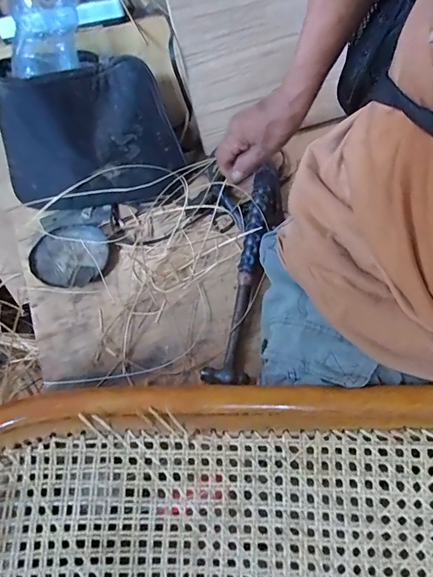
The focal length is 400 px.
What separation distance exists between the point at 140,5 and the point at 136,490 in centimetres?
65.9

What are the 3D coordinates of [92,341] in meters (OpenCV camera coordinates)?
(-0.151, 0.066, 0.507)

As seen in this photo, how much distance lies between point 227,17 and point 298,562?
0.638 metres

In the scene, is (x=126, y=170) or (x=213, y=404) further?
(x=126, y=170)

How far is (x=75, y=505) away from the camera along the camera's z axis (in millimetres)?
354

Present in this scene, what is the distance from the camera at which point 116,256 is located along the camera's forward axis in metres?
0.561

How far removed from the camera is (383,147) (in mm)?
303

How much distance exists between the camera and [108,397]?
374 mm

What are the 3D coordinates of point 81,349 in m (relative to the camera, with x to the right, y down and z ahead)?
(-0.162, 0.074, 0.503)

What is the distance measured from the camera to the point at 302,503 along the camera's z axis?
1.107 feet

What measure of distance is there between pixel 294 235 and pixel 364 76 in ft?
0.555

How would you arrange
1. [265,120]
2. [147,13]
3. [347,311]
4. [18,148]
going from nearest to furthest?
[347,311], [265,120], [18,148], [147,13]

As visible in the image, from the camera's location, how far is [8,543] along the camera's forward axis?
1.134 feet

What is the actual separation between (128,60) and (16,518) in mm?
511

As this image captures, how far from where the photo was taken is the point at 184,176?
0.582m

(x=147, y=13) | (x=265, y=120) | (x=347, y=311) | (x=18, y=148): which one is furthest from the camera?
(x=147, y=13)

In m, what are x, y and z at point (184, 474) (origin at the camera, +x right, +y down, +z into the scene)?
(-0.026, 0.163, 0.354)

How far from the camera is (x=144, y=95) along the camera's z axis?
515 millimetres

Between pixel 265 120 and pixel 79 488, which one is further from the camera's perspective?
pixel 265 120

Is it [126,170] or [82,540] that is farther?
[126,170]

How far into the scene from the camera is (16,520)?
35.0 centimetres

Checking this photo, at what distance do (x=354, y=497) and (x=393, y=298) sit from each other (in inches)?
6.85

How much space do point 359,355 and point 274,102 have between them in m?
0.292
